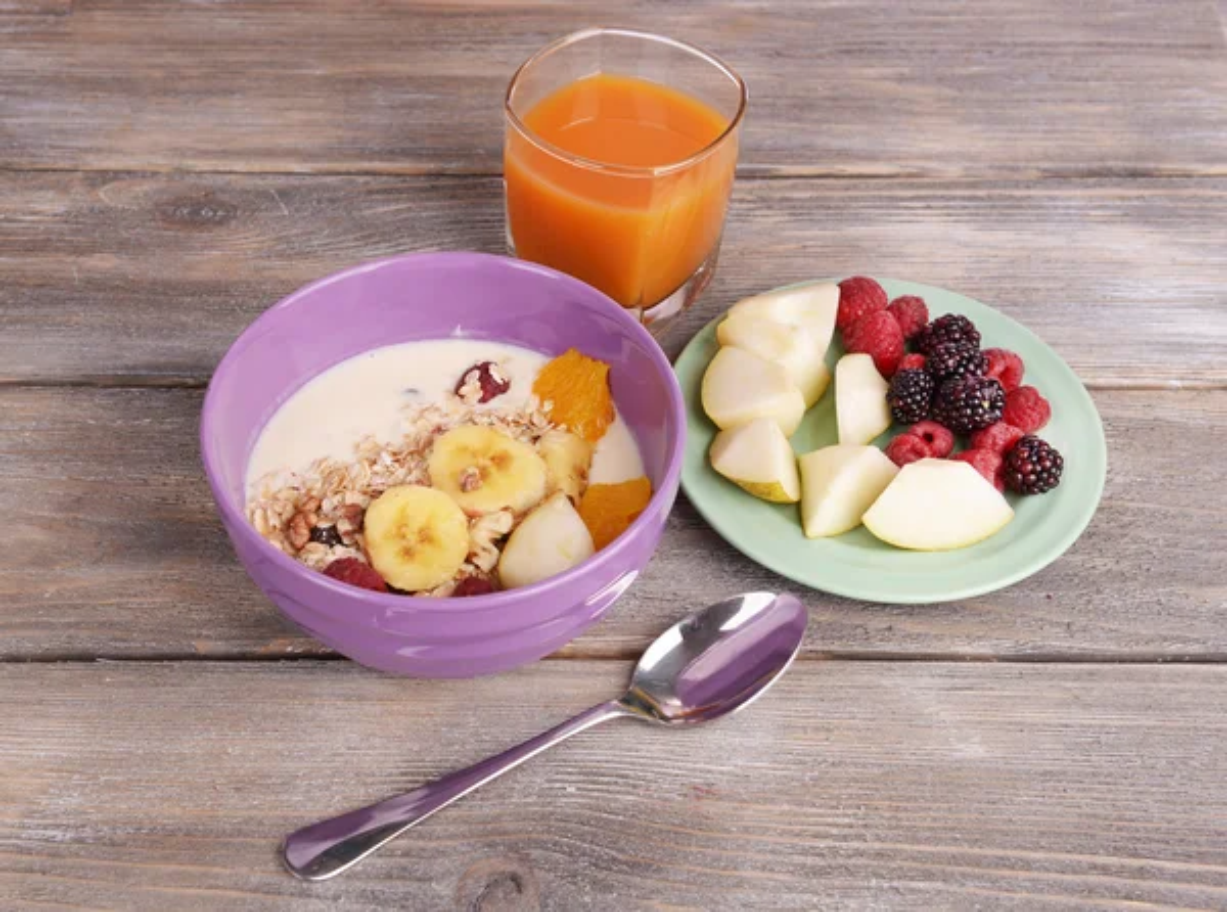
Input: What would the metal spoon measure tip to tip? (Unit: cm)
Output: 17.2 centimetres.
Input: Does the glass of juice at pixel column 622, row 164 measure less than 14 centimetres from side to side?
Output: Yes.
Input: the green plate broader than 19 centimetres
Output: No.
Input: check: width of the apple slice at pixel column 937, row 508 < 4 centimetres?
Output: Yes.
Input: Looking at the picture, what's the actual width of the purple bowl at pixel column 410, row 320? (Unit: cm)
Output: 14.6 centimetres.
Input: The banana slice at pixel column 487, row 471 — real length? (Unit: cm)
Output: 3.6 centimetres.
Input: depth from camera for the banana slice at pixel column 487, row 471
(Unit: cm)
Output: 62.9 centimetres.
